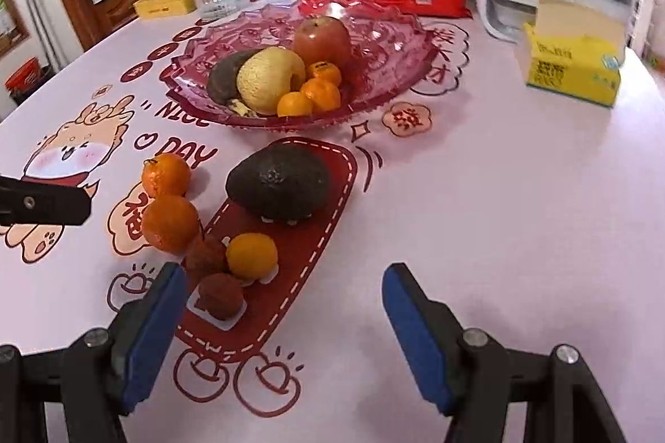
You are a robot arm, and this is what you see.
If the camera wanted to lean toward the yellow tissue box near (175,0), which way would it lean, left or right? left
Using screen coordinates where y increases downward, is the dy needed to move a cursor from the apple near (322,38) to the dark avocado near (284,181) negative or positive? positive
